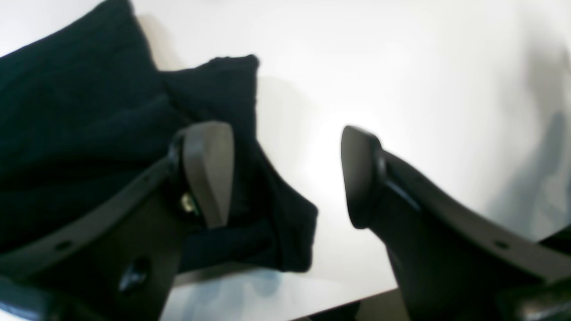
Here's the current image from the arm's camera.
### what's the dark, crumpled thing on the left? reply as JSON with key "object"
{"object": "piece of dark cloth, possibly a garment"}

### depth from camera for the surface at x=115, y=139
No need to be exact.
It's about 0.15 metres away.

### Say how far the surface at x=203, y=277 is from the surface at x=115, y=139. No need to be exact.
That's roughly 0.11 metres.

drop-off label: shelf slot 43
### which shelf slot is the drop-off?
Slot 43

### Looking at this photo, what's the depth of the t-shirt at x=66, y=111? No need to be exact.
Close to 0.15 metres.

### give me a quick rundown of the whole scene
A dark, crumpled piece of cloth lies on a plain white surface, mostly on the left side. Two blurry black gripper fingers reach in from the bottom, with the left one over the cloth. Something dark shows past the edge of the white surface at the lower right.

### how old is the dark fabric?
Can't tell from a photo.

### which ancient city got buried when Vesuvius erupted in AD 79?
Pompeii (Herculaneum too)

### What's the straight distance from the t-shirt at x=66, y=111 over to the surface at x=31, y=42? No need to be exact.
Just about 0.08 metres.

